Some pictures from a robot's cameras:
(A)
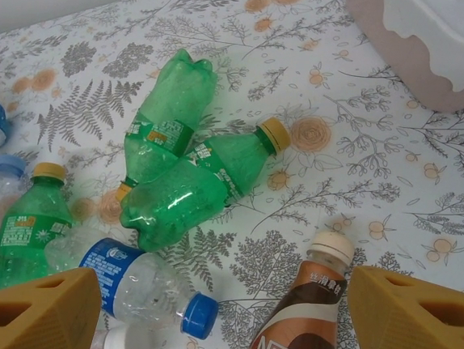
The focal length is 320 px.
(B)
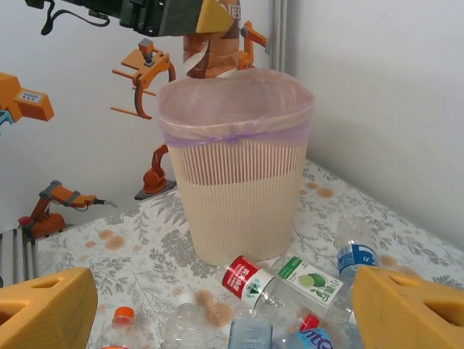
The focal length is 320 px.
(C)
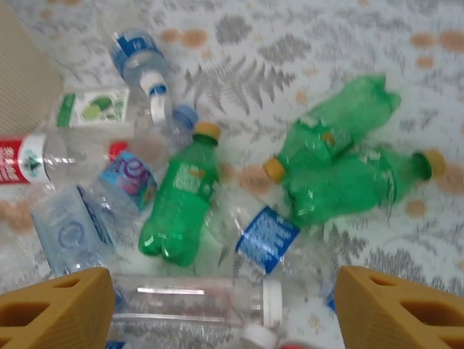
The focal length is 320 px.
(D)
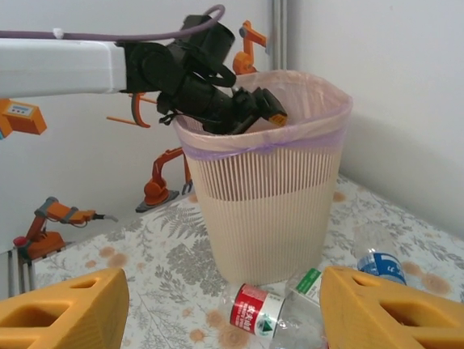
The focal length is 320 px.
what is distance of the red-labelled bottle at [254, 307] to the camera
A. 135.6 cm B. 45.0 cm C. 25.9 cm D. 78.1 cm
B. 45.0 cm
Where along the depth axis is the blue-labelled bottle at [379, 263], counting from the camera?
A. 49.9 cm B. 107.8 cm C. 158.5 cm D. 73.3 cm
A. 49.9 cm
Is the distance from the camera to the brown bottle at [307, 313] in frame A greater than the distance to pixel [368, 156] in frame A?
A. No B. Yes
A. No
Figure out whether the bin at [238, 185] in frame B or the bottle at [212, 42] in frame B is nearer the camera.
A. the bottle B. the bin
A. the bottle
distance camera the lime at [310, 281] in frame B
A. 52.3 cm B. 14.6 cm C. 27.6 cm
A. 52.3 cm
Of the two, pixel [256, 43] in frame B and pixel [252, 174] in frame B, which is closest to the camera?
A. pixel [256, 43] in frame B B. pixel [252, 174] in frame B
B. pixel [252, 174] in frame B
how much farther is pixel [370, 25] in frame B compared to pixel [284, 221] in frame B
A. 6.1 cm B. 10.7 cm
B. 10.7 cm
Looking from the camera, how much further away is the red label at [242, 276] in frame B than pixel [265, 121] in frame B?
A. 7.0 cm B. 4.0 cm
A. 7.0 cm
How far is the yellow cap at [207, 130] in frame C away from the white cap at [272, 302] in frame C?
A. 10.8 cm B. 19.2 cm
B. 19.2 cm
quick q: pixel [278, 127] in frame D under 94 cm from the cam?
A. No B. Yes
B. Yes
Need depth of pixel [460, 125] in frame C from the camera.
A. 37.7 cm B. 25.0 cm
A. 37.7 cm
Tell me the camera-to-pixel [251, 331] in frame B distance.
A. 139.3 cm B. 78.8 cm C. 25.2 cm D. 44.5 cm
D. 44.5 cm
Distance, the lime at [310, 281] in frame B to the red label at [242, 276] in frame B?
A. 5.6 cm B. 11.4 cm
B. 11.4 cm
